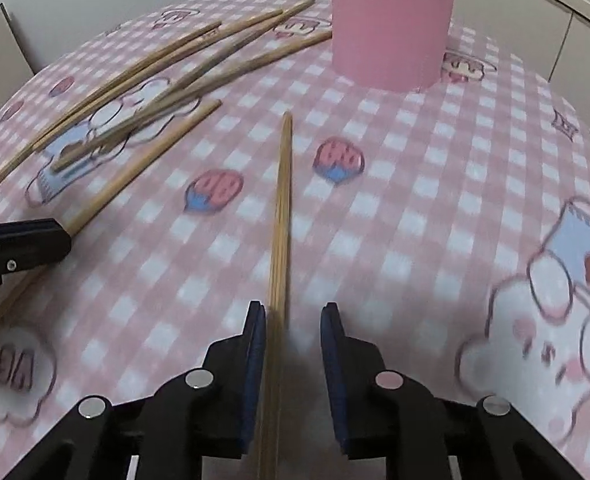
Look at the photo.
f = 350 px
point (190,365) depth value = 5.1 inches.
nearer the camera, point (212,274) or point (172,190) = Point (212,274).
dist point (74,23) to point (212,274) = 62.5 inches.
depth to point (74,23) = 42.4 inches.
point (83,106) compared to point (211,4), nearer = Point (83,106).
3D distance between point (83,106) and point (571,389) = 13.8 inches.
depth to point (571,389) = 4.2 inches.
